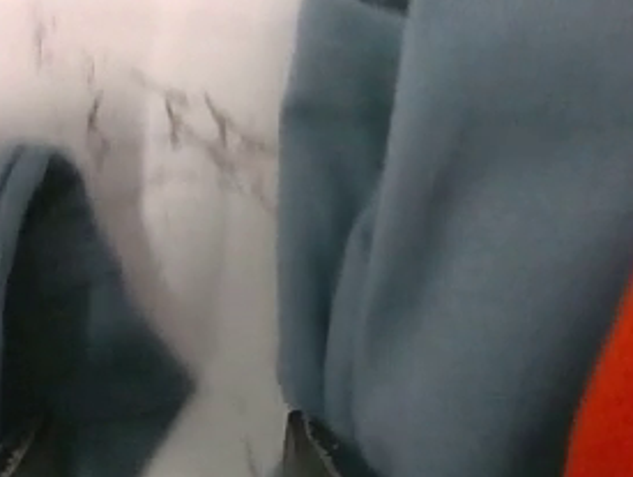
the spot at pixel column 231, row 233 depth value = 0.15 m
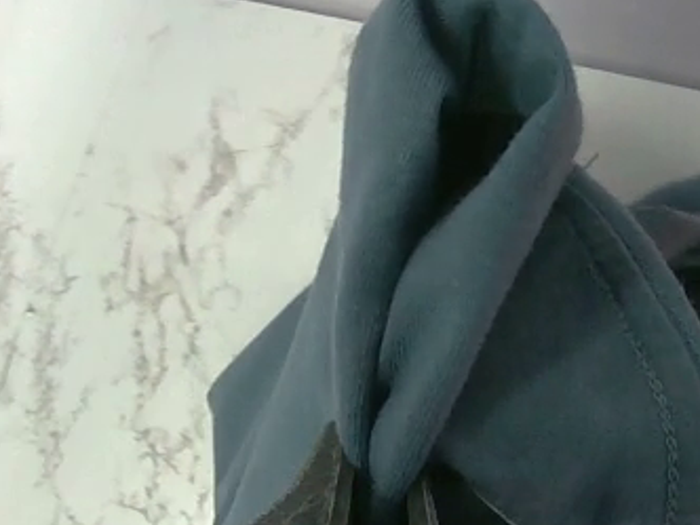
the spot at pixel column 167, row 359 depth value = 0.37 m
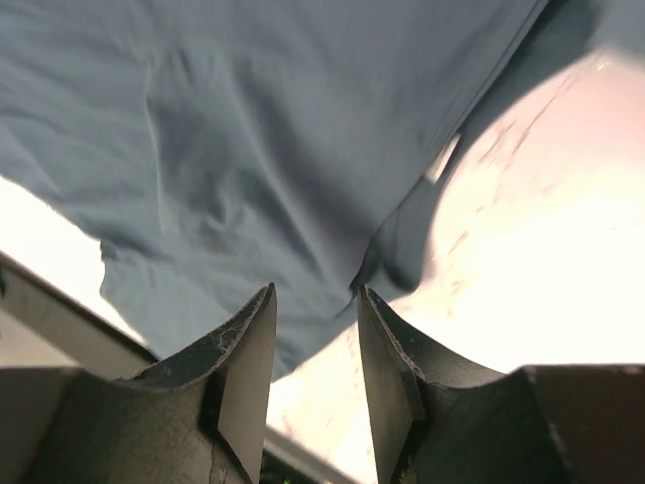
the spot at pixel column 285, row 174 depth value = 0.28 m
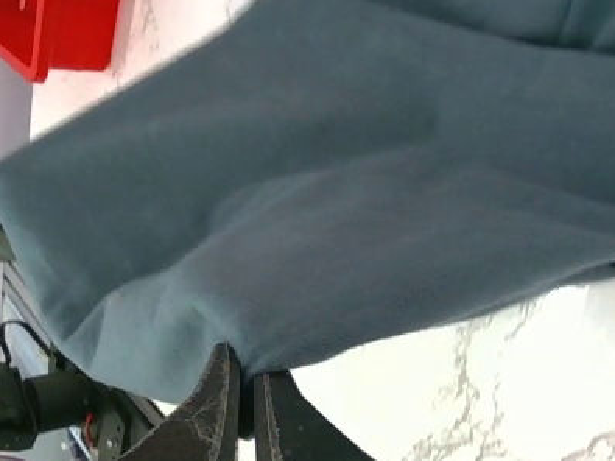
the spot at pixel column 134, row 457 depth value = 0.08 m
